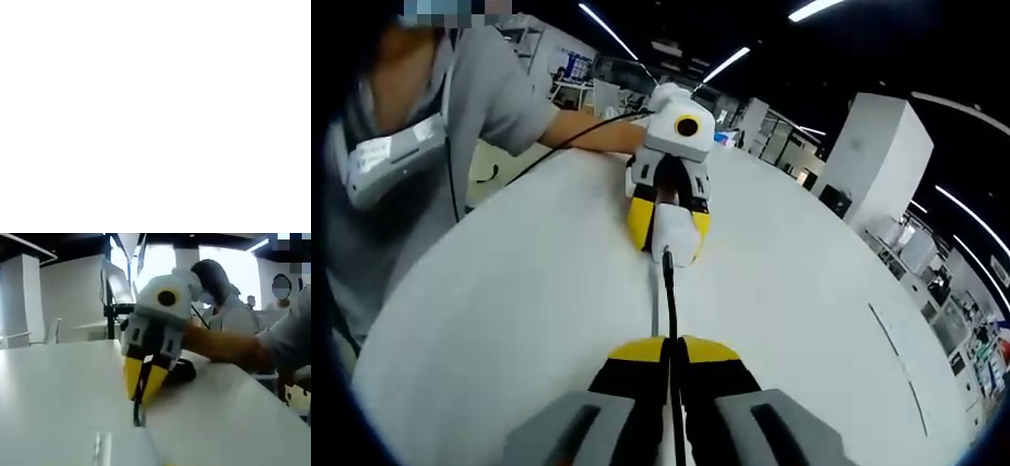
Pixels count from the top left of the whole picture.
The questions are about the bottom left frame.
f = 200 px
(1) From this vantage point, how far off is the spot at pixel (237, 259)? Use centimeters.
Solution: Somewhere near 452 centimeters.
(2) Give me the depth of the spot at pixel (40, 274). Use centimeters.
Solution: Its depth is about 450 centimeters.
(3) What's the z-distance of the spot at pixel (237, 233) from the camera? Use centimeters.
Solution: Maybe 363 centimeters.
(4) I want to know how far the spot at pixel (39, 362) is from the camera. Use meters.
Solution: About 0.47 meters.
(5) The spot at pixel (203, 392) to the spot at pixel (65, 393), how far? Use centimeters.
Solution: About 20 centimeters, straight-line.
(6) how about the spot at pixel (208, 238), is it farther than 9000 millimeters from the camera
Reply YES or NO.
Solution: NO
